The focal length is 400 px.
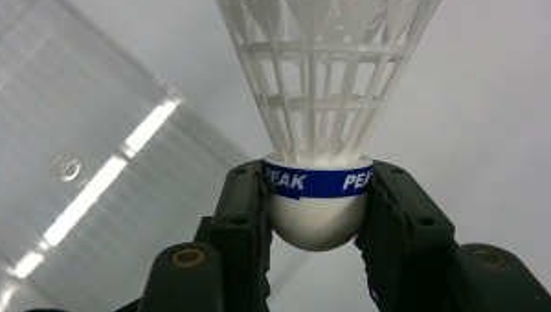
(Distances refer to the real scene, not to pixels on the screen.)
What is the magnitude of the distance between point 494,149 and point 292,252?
0.537ft

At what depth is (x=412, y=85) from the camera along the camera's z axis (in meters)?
0.292

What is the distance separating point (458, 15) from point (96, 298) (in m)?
0.327

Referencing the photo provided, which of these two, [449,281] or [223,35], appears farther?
[223,35]

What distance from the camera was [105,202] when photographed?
0.886 ft

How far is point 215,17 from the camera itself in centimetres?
29.3

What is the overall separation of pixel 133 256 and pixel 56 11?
0.594 feet

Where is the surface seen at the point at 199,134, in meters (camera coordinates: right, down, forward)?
(-0.053, -0.014, 0.279)

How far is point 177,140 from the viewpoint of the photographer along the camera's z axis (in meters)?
0.278

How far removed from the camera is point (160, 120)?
0.918ft

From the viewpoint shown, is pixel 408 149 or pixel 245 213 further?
pixel 408 149

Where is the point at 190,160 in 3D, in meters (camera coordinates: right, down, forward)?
(-0.059, 0.004, 0.276)

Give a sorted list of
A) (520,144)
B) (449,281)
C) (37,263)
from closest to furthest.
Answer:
1. (449,281)
2. (37,263)
3. (520,144)

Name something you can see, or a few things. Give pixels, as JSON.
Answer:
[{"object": "white plastic shuttlecock", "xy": [329, 63]}, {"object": "clear box", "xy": [26, 166]}]

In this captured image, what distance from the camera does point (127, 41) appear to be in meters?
0.287

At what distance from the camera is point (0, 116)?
27.6 centimetres

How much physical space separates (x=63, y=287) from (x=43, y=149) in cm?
9.5

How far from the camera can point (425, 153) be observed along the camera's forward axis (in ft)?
0.933
